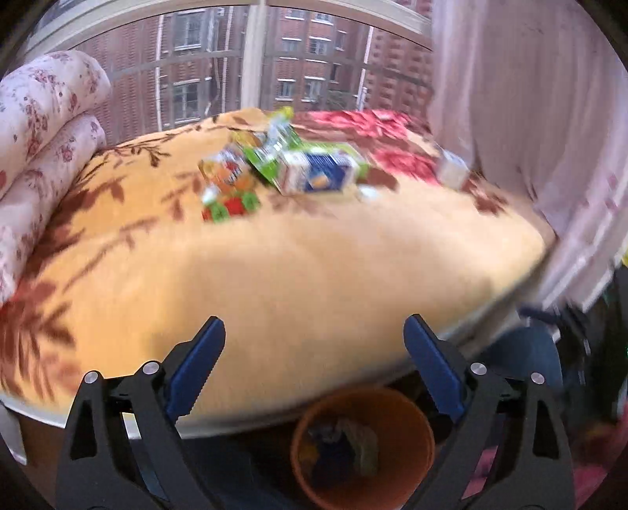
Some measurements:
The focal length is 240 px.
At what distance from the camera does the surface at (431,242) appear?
About 10.1in from the camera.
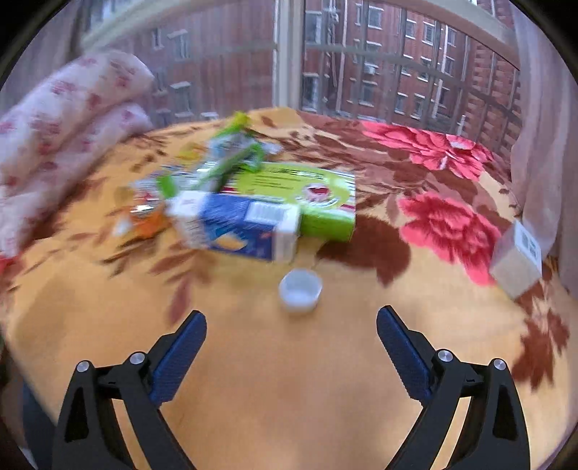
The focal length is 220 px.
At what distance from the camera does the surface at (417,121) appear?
About 19.7in from the camera.
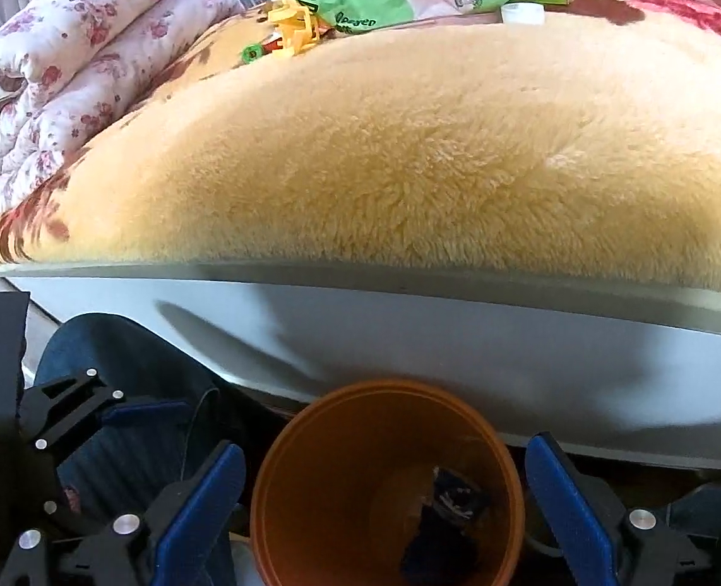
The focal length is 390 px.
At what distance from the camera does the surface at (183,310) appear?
About 15.5in from the camera.
